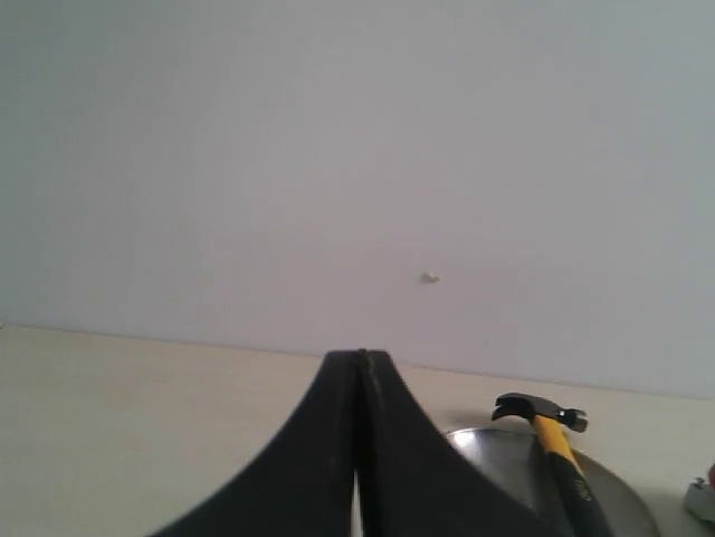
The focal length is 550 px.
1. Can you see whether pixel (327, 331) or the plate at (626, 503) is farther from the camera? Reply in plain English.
Seen from the camera, of pixel (327, 331) and the plate at (626, 503) the further one is pixel (327, 331).
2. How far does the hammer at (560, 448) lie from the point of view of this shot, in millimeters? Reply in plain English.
The distance from the camera to the hammer at (560, 448) is 531mm.
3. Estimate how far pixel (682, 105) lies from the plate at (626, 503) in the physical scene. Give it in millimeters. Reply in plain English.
The distance of the plate at (626, 503) from pixel (682, 105) is about 437mm.
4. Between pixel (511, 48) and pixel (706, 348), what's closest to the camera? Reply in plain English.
Pixel (511, 48) and pixel (706, 348) differ in depth, and the closer of them is pixel (511, 48).
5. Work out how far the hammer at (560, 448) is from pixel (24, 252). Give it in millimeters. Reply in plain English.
A straight line from the hammer at (560, 448) to pixel (24, 252) would be 624mm long.
